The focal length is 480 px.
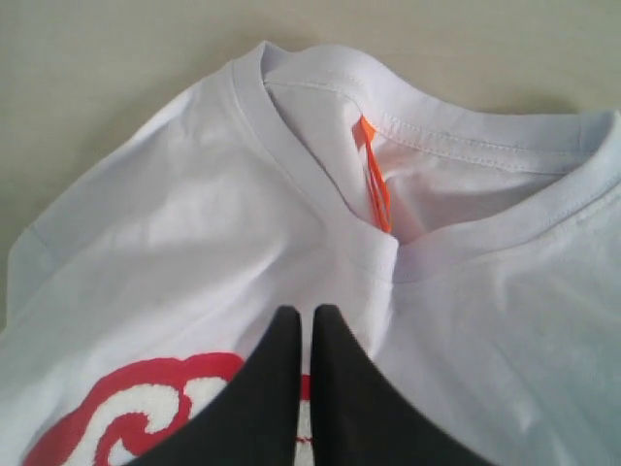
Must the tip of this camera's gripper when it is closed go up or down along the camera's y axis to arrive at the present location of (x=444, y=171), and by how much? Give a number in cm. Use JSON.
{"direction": "up", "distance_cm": 5.0}

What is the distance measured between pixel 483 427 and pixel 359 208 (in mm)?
105

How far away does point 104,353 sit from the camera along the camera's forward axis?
0.22 metres

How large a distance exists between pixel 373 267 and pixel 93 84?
0.584 ft

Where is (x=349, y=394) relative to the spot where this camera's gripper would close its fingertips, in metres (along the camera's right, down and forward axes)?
(0.007, -0.002, -0.042)

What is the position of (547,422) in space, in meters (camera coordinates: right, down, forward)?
(0.094, 0.083, 0.191)

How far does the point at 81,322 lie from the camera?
22.6 cm

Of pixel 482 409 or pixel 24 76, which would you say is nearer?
pixel 482 409

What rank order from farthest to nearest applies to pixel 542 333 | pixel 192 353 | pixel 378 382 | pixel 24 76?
pixel 24 76 → pixel 192 353 → pixel 542 333 → pixel 378 382

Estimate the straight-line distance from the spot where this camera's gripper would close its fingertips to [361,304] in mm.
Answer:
98

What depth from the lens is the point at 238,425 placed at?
0.223ft

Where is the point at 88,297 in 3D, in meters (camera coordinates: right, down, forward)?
(-0.106, 0.041, 0.233)

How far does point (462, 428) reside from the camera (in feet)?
0.67

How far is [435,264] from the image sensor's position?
0.21 meters

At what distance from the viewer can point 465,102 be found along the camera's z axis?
20.8 centimetres

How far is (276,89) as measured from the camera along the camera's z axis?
9.09 inches

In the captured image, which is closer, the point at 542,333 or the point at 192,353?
the point at 542,333

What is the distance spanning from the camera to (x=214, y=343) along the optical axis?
0.23m

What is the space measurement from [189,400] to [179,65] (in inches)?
6.56

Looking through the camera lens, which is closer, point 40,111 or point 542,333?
point 542,333

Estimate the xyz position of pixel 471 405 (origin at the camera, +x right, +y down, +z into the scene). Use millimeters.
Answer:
(68, 81, 203)

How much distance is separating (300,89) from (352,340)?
0.510 ft

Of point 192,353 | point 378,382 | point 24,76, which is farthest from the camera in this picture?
point 24,76

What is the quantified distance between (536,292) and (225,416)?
165 millimetres

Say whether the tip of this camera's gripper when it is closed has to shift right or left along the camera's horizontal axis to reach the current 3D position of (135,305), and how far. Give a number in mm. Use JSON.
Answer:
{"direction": "left", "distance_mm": 81}

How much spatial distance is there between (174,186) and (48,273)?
0.08 metres

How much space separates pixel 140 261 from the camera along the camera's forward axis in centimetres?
23.5
